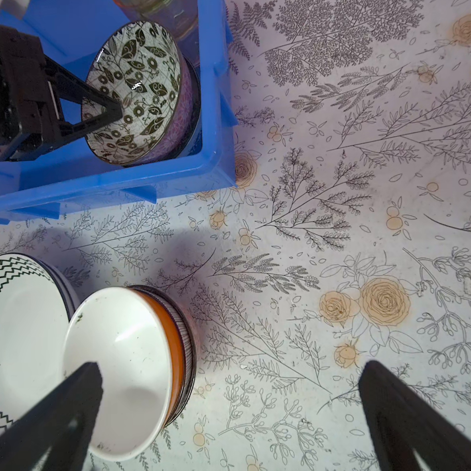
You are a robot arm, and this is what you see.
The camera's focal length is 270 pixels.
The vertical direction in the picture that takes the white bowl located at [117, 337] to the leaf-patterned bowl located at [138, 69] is up.
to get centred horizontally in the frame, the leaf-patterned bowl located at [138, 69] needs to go right.
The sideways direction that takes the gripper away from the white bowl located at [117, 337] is right.
